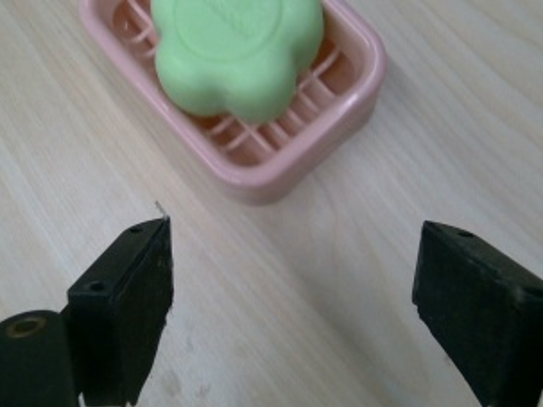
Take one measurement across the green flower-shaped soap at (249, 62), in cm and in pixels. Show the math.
True size ~ 5.9 cm
Opposite edges: (155, 62), (312, 62)
Apparent size = 312 - 155 = 157 px
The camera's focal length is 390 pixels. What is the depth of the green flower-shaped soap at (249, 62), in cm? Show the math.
Depth = focal length * true size / apparent size = 390 * 5.9 / 157 = 14.7 cm
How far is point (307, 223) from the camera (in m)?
0.176
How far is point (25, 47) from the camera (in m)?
0.203
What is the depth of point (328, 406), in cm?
16.6
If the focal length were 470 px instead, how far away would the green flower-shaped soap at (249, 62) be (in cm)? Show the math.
Depth = focal length * true size / apparent size = 470 * 5.9 / 157 = 17.7 cm
